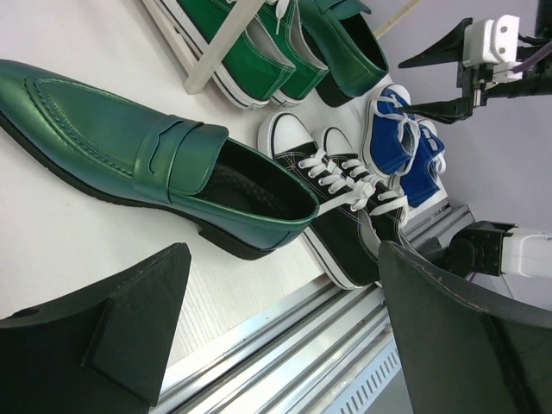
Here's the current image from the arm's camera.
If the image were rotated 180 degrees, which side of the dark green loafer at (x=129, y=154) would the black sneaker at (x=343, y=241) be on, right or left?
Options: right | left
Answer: left
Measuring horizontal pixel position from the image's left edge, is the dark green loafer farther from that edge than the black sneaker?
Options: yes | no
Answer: no
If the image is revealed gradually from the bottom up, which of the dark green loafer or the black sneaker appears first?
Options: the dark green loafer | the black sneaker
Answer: the black sneaker
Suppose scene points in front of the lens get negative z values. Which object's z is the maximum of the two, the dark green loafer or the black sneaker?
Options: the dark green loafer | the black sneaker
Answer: the dark green loafer
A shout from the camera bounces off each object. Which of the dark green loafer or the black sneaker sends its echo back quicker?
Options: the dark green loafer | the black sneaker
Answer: the dark green loafer
